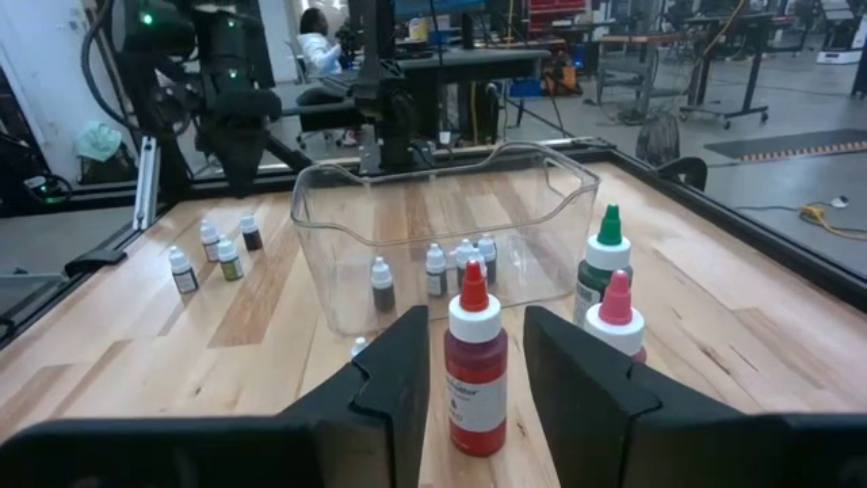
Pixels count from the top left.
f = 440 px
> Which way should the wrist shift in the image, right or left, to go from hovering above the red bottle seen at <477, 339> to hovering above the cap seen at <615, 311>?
right
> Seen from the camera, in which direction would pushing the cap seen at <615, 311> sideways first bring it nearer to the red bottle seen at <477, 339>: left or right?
left
